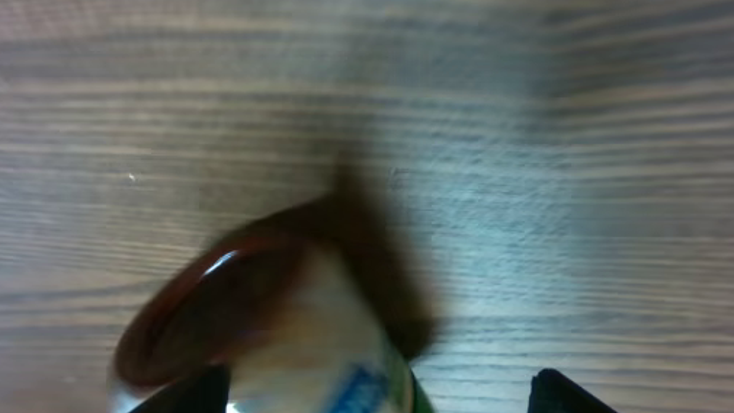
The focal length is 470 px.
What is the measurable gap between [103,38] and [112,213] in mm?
64

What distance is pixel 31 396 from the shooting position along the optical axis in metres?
0.277

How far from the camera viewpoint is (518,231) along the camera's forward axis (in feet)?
0.440

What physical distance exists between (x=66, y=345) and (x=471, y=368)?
195 millimetres

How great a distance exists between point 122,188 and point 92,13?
2.23 inches

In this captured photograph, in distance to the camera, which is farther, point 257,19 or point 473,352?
point 473,352

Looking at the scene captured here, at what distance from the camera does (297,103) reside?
0.415ft

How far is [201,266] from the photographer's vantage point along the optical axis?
0.547 ft

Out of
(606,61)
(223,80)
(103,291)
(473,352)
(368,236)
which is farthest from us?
(103,291)

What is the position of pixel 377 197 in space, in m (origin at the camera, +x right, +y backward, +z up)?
(0.003, -0.138, 0.003)

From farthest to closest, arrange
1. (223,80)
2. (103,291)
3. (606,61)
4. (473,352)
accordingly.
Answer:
1. (103,291)
2. (473,352)
3. (223,80)
4. (606,61)

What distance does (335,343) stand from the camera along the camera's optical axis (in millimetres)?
128

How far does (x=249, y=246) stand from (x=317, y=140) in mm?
49

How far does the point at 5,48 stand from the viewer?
13.8 centimetres

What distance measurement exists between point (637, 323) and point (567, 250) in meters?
0.037

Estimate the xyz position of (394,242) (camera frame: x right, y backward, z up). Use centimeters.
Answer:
(0.9, -14.6, -1.1)

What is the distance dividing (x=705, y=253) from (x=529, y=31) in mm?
79

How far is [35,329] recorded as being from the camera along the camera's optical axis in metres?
0.228

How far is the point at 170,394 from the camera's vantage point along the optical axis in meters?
0.078

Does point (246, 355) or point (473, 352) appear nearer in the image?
point (246, 355)

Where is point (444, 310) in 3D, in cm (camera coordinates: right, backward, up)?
(2.6, -15.9, -3.5)

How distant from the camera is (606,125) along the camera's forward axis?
0.364 ft

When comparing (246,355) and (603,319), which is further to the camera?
(603,319)
